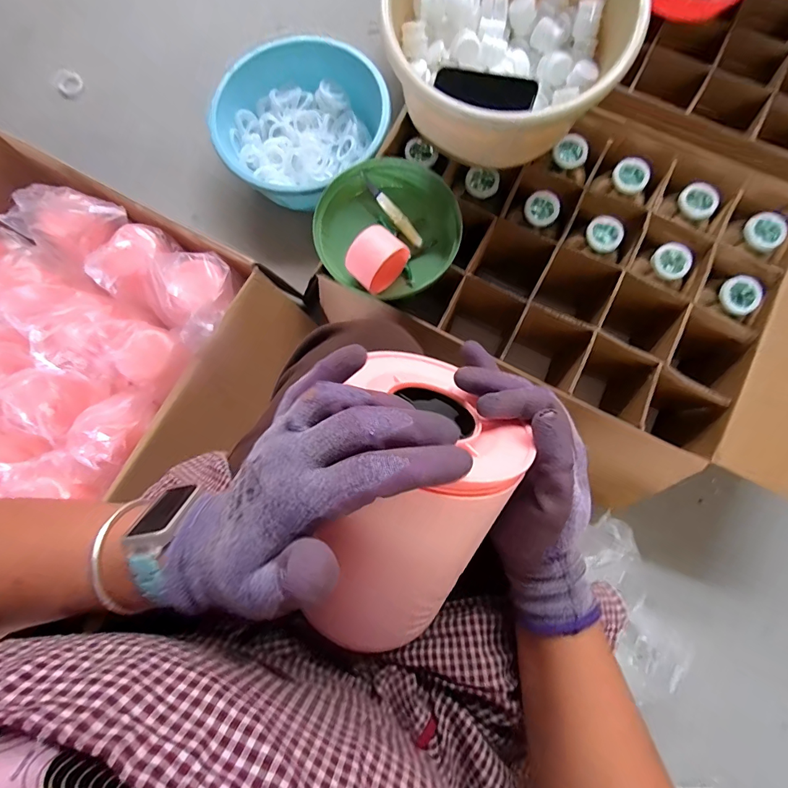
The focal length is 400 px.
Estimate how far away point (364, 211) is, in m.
0.62
